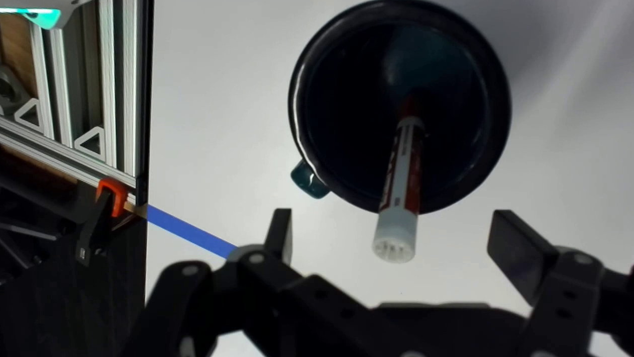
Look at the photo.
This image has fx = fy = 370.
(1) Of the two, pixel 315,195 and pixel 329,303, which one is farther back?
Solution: pixel 315,195
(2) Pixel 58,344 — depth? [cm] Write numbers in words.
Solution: two hundred fifty-three centimetres
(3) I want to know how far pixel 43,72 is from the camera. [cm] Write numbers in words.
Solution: thirty-five centimetres
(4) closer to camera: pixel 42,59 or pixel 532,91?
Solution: pixel 532,91
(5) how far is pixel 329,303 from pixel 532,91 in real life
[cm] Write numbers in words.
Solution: twenty-one centimetres
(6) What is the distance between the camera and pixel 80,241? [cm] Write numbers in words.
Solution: thirty-nine centimetres
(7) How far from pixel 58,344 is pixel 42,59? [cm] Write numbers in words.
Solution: two hundred ninety-four centimetres
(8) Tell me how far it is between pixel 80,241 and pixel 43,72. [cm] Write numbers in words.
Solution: seventeen centimetres
